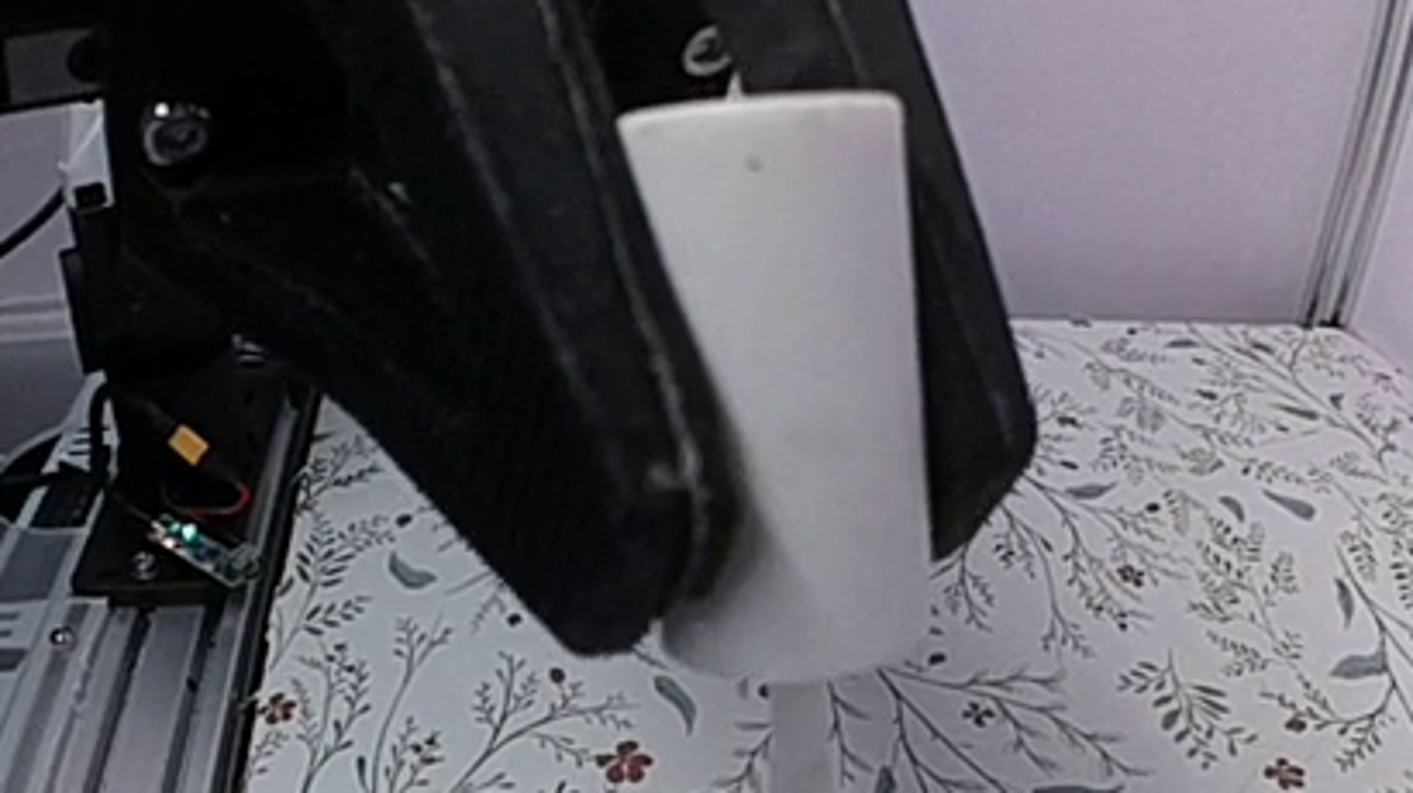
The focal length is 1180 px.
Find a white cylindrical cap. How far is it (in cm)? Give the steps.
Location: (777, 336)
Edges: (759, 99), (812, 679)
Span in pixels = √((812 − 759)² + (679 − 99)²) = 582 px
Actual span ≈ 3.1 cm
Distance from the camera = focal length × actual span / span in pixels = 1180 × 3.1 / 582 = 6.3 cm
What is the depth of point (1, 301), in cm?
65.0
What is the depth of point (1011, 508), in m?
0.545
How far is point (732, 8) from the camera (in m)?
0.069
